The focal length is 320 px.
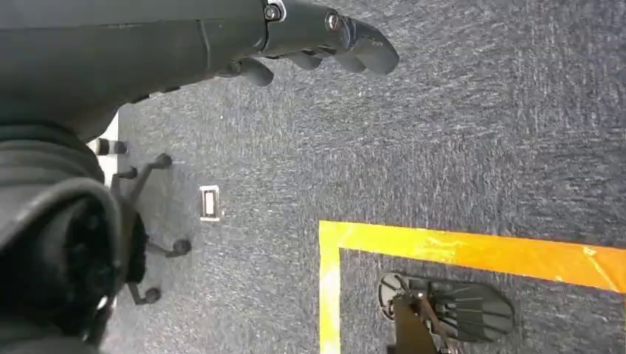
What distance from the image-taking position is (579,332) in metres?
0.459

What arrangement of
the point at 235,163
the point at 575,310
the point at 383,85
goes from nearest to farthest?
1. the point at 575,310
2. the point at 383,85
3. the point at 235,163

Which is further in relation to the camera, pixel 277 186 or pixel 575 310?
pixel 277 186

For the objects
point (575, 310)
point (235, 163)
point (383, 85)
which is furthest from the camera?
point (235, 163)

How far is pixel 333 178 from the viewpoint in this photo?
0.740 m

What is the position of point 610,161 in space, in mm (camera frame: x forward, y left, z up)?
(437, -410, 24)

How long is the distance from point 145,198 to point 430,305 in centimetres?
118.3

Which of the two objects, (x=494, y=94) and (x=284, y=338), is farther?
(x=284, y=338)

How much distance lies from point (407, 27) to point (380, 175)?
301mm

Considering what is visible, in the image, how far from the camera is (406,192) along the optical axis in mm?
630

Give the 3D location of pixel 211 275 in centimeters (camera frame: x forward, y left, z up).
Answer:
(104.7, 35.4, -32.3)

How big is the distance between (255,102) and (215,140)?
21.4cm

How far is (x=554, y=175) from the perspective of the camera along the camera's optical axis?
0.478 meters

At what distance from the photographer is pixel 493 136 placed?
531 millimetres

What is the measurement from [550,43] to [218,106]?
2.844 ft

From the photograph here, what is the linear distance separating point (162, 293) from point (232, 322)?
439 mm

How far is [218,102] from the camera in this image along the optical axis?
1015mm

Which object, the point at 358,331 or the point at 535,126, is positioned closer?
the point at 535,126

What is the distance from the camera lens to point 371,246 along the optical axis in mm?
676

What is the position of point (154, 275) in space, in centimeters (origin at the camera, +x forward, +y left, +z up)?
(129.0, 67.1, -39.9)

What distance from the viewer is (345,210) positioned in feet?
2.364

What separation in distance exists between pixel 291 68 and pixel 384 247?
0.507 metres

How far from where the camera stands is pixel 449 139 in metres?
0.576
